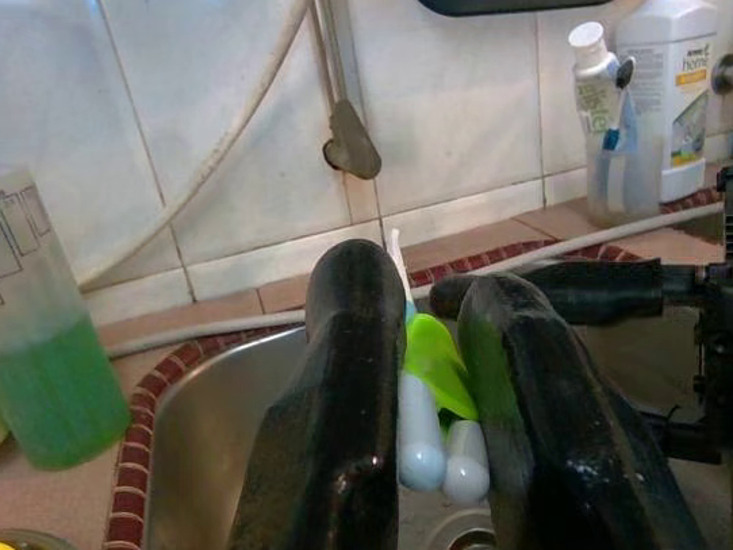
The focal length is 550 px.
- point 660,299 or the green-headed toothbrush at pixel 432,362 farther away: point 660,299
- point 438,216 or point 23,285 farther away: point 438,216
- point 729,62 or point 629,146 farther away: point 729,62
- point 606,77 or point 457,45 farther away: point 457,45
- range point 629,146 to the green-headed toothbrush at pixel 432,362: 465 mm
